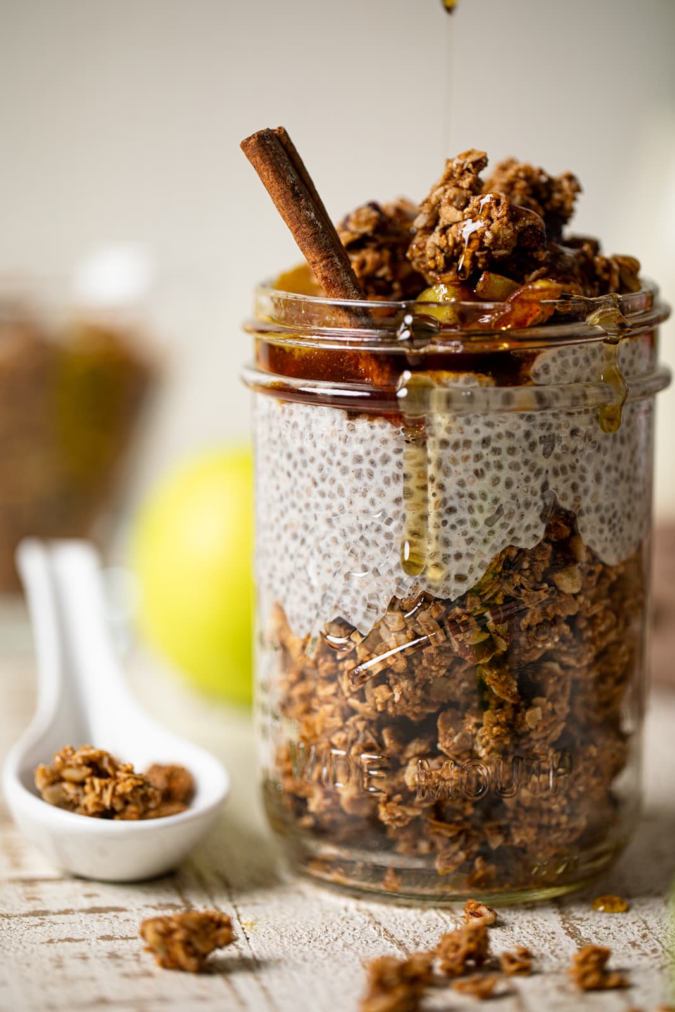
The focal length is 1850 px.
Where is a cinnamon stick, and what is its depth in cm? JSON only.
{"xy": [302, 210], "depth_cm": 40.0}
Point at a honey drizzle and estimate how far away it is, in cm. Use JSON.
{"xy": [415, 474], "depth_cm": 38.9}
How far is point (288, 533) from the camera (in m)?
0.413
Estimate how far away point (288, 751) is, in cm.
42.6
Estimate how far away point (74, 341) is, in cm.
62.3
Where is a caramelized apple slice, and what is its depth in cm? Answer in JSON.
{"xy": [526, 306], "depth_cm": 38.3}
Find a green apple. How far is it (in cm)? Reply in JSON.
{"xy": [202, 571], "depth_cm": 54.8}
